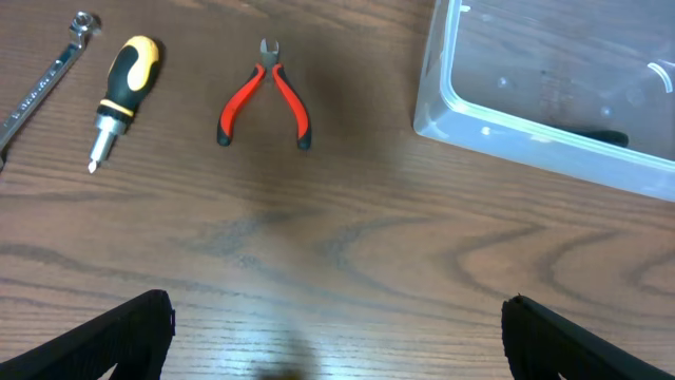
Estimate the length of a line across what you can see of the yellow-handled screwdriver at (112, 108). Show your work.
Physical size ≈ 10.2 cm
Edge pixels: (91, 148), (151, 40)
Size in pixels = √((151 − 91)² + (148 − 40)²) = 124 px
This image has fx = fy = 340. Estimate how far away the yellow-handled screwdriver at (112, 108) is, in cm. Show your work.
Depth = focal length × physical size ÷ size in pixels = 340 × 10.2 ÷ 124 = 28.0 cm
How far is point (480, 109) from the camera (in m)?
0.242
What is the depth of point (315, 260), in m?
0.298
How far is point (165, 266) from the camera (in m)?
0.280
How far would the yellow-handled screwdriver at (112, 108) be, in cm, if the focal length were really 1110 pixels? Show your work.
Depth = focal length × physical size ÷ size in pixels = 1110 × 10.2 ÷ 124 = 91.3 cm
